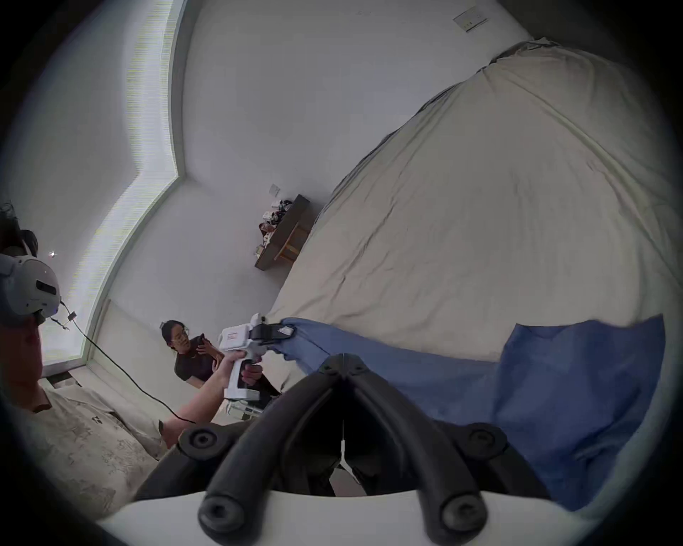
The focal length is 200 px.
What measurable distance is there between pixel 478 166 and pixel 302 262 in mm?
1013

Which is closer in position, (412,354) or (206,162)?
(412,354)

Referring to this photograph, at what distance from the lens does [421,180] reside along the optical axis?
0.501 metres

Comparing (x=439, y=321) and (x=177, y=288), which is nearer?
(x=439, y=321)

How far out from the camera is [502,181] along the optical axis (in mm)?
252

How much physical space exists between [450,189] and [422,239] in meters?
0.134

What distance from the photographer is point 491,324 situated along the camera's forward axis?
187mm

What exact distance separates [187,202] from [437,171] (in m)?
2.897

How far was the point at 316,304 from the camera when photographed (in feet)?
2.178

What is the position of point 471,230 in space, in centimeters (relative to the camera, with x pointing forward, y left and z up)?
(27.8, -20.9, 6.9)

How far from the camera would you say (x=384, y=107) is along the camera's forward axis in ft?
3.163

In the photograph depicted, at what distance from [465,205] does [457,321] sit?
21.8 centimetres

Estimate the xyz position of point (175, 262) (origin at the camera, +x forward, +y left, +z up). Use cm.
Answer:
(192.2, 201.0, 13.4)

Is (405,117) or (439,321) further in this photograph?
(405,117)

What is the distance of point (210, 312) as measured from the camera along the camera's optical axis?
2037mm

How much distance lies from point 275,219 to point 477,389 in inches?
79.90

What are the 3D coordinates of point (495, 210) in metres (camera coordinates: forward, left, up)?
(0.248, -0.243, 0.099)

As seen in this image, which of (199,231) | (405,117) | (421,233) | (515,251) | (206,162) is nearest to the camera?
(515,251)

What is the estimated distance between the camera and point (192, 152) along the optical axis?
1688 millimetres

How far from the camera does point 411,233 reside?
417mm

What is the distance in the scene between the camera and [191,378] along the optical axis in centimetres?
109.2

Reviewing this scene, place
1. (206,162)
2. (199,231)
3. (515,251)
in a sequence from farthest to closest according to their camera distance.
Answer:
(199,231)
(206,162)
(515,251)

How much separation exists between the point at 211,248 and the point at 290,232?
1.215 metres
